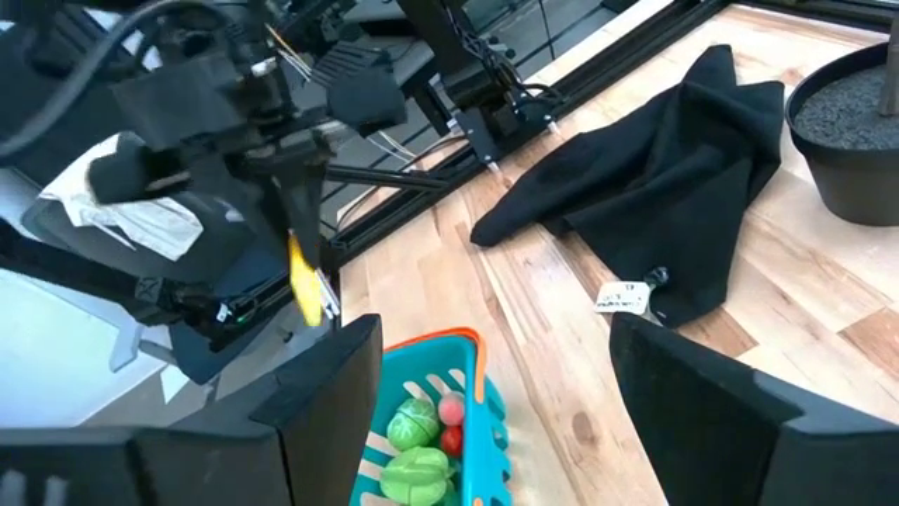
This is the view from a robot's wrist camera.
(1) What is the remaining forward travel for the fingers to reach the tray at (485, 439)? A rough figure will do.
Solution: around 17 centimetres
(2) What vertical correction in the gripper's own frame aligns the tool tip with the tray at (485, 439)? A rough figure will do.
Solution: 19 centimetres down
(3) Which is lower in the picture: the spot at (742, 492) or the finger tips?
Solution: the spot at (742, 492)
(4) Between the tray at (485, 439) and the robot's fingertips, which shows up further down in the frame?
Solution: the tray at (485, 439)
